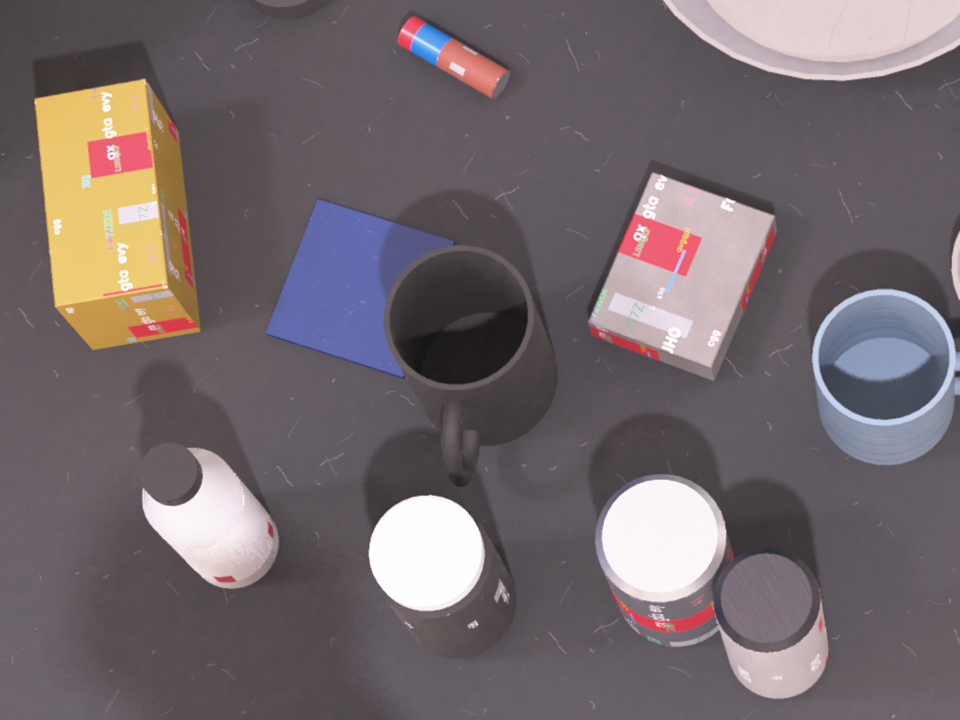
Looking through the camera, the battery near (453, 57) is about one hundred eighty-one centimetres away.
In camera coordinates, the box near (683, 276) has a depth of one hundred seventy-five centimetres.
The 3D distance between the box near (683, 276) and the mug near (466, 341) comes to thirteen centimetres.
In this image, the depth of point (703, 102) is roughly one hundred eighty centimetres.
From the lens, the jar near (442, 576) is about one hundred sixty-one centimetres away.
Relative to the camera, the mug near (466, 341) sits at a depth of one hundred seventy-eight centimetres.
The 3D distance between the battery near (453, 57) and the jar near (442, 576) comes to thirty-four centimetres.
A straight line from point (771, 68) to point (51, 659) would be fifty-one centimetres long.
